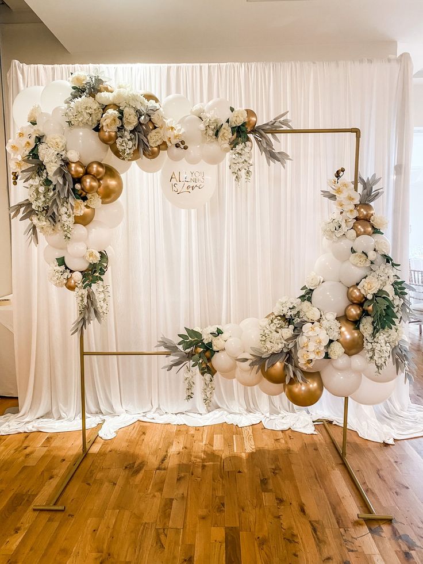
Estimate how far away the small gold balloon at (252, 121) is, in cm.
249.0
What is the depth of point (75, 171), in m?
2.42
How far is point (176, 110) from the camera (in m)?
2.60
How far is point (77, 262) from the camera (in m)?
2.55
